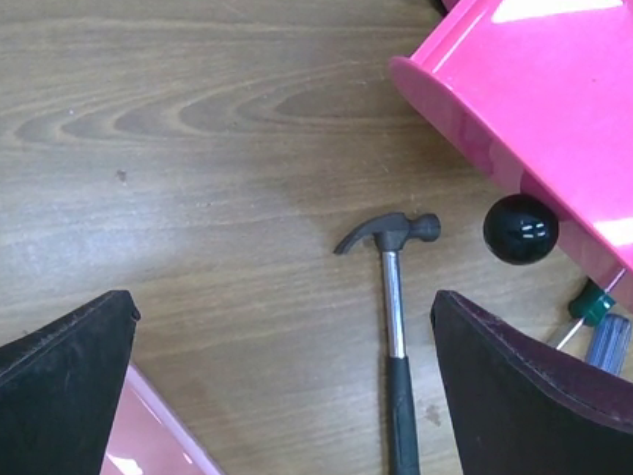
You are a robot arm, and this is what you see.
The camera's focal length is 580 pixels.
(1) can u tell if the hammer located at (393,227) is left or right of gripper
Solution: For the hammer located at (393,227), it's right.
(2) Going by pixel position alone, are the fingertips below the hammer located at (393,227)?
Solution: Yes.
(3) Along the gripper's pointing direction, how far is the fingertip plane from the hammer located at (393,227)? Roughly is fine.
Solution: Approximately 14 cm.
